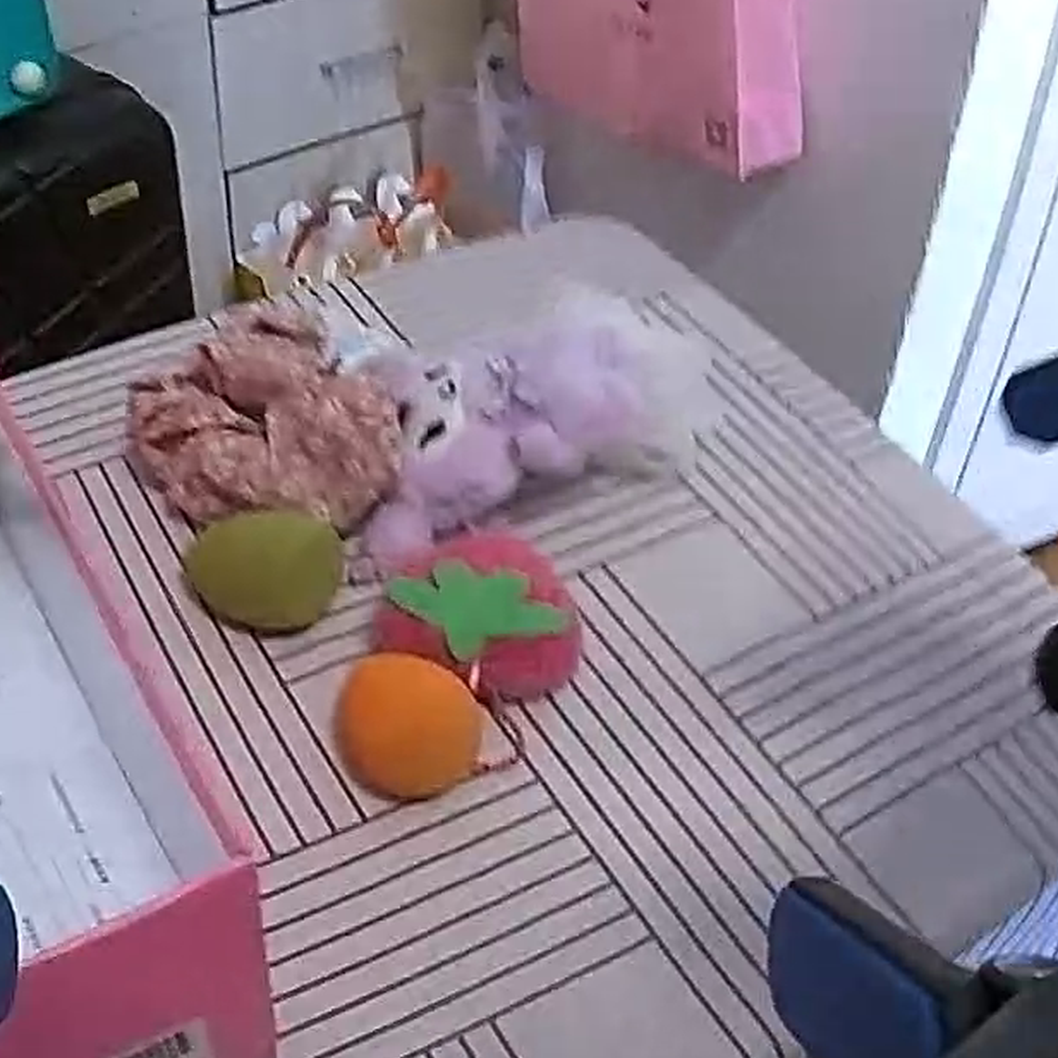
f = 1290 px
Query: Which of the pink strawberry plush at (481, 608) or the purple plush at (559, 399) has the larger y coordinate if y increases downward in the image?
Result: the pink strawberry plush
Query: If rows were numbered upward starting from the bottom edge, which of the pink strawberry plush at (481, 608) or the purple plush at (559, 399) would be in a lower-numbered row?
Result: the pink strawberry plush
